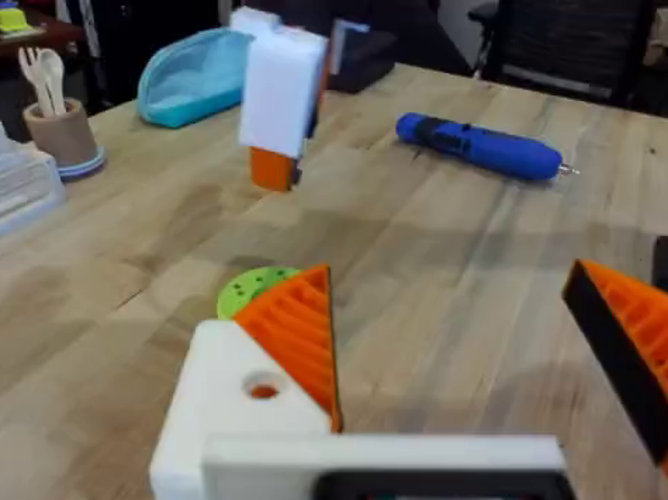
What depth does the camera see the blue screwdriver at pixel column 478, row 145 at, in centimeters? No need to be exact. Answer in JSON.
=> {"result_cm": 61}
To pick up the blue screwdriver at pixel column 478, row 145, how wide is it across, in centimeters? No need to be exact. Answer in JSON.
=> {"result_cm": 5}
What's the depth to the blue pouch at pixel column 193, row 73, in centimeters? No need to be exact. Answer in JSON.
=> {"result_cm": 69}
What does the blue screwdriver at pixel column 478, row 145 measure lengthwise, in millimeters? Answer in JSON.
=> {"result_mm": 231}
